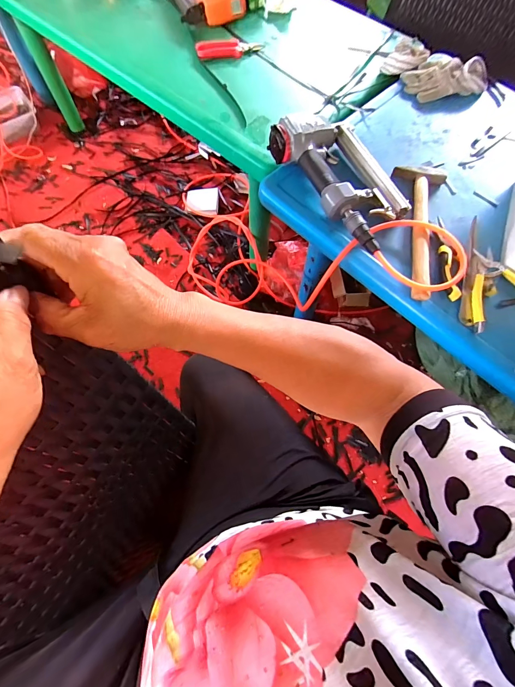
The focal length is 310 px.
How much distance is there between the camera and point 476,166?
60.9cm

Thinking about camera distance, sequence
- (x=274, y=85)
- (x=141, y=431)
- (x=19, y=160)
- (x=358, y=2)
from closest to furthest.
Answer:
(x=141, y=431)
(x=274, y=85)
(x=19, y=160)
(x=358, y=2)

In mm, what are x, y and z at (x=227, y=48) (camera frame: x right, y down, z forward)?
(-71, -695, 737)

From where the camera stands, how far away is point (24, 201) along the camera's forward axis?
121.7 cm

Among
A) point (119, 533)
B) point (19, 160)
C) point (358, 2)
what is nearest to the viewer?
point (119, 533)

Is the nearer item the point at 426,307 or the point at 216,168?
the point at 426,307

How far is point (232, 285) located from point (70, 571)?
852mm

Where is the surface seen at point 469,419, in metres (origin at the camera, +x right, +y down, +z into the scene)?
(0.148, 0.053, 0.219)

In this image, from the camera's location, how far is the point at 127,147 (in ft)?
4.494

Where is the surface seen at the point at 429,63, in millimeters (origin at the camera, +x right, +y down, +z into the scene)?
(383, -623, 696)

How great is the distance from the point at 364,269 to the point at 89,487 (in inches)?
19.20

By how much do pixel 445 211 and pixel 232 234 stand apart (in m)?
0.733

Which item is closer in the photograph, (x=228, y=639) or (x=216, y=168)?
(x=228, y=639)

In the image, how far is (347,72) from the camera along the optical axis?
0.726 metres

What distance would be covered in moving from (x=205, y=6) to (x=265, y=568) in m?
1.131

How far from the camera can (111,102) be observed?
1.461 m

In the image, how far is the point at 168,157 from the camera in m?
1.345

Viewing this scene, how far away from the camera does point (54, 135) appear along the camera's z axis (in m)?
1.368

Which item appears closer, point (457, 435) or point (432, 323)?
point (457, 435)

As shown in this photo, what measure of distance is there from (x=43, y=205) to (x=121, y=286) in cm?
135.5

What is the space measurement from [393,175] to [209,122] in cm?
40.3

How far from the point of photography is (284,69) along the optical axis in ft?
2.446

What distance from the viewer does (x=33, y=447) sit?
0.261 metres
